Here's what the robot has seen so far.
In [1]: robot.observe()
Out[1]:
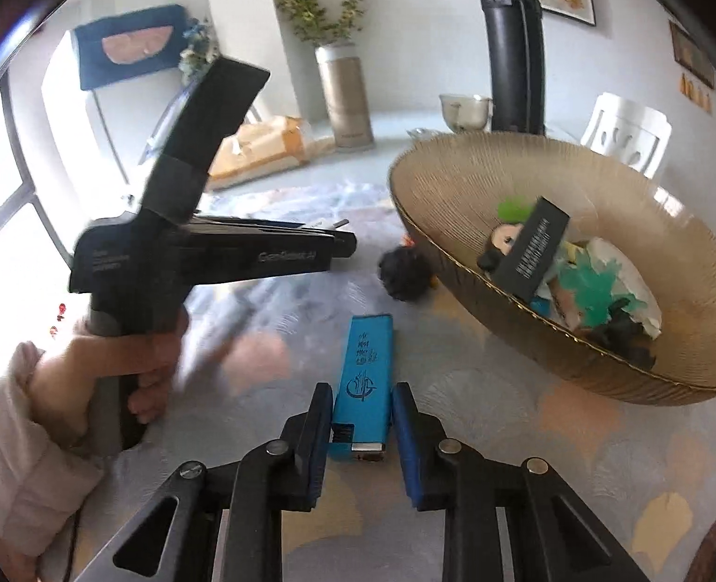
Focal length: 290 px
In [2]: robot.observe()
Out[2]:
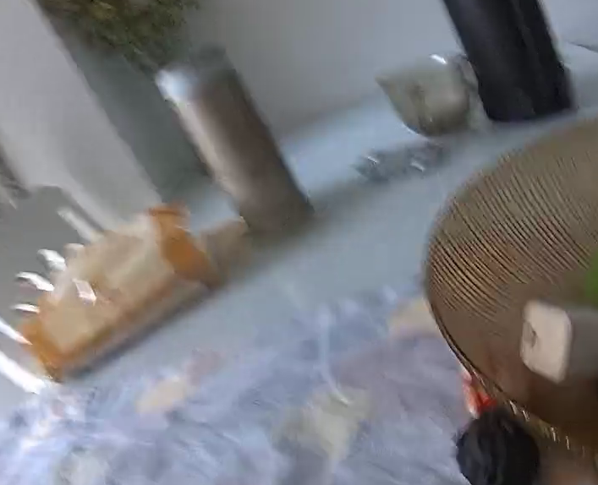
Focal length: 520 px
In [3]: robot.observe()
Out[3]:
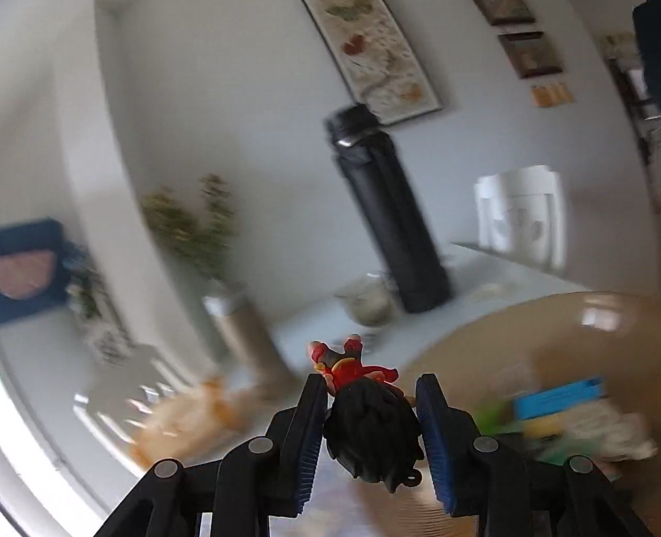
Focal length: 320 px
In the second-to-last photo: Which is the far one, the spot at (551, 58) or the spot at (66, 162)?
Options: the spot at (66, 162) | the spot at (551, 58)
the spot at (66, 162)
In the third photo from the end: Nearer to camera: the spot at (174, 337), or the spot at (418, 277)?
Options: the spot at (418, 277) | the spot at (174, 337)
the spot at (174, 337)
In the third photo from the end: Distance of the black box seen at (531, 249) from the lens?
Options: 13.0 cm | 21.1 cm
13.0 cm
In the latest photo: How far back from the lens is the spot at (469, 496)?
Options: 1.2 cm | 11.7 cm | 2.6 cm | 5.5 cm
5.5 cm
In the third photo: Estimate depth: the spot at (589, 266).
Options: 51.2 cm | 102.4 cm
102.4 cm
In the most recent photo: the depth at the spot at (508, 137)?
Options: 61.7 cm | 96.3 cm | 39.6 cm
96.3 cm
